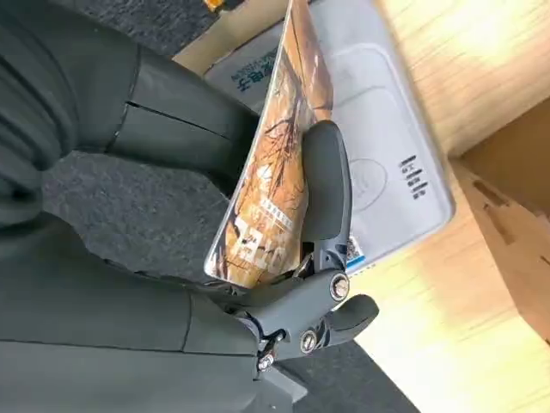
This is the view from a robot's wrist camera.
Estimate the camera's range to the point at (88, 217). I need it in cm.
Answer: Approximately 107.1 cm.
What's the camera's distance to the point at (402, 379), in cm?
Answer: Estimated at 29.3 cm.
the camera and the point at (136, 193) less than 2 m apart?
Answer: yes
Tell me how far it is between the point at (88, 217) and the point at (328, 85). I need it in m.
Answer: Roughly 1.072 m.
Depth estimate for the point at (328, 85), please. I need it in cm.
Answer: I'd estimate 15.0 cm.
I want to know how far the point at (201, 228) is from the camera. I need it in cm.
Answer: The depth is 112.1 cm.
